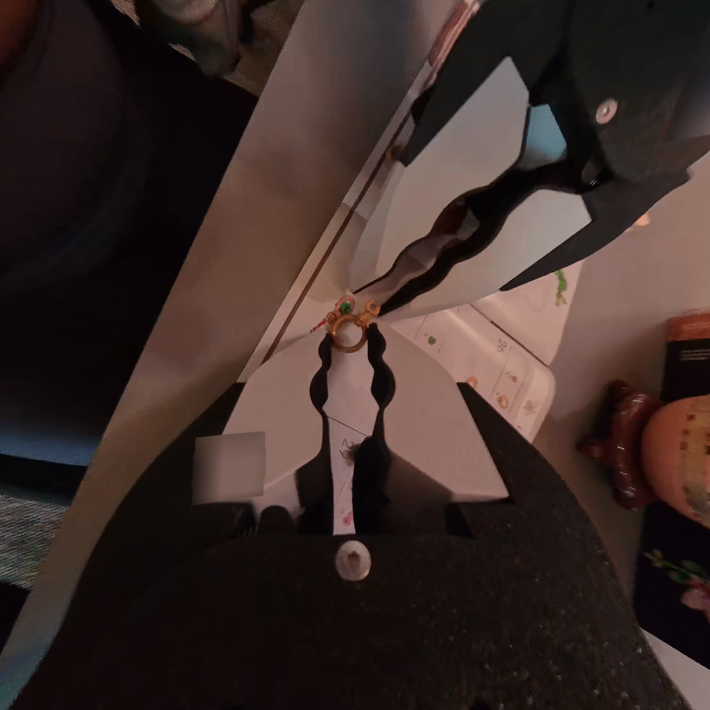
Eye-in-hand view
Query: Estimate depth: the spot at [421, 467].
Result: 6.8 cm
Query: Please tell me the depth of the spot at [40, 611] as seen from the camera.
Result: 10.2 cm
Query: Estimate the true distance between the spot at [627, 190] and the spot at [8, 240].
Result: 29.8 cm
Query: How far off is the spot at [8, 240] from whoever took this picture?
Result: 16.5 cm
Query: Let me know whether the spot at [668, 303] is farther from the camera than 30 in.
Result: no
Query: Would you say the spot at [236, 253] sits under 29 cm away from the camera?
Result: yes
